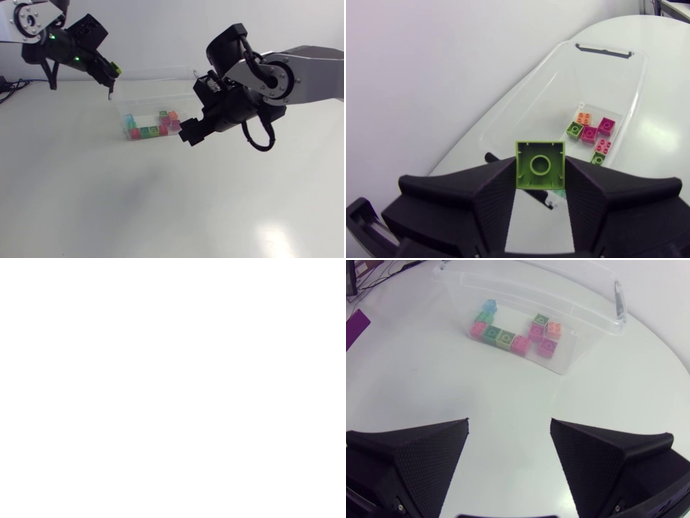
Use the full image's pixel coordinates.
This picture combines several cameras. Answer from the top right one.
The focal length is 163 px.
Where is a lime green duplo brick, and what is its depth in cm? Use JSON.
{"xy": [540, 164], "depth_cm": 10.3}
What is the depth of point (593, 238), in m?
0.045
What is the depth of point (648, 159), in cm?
28.6
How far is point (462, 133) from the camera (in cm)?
53.2
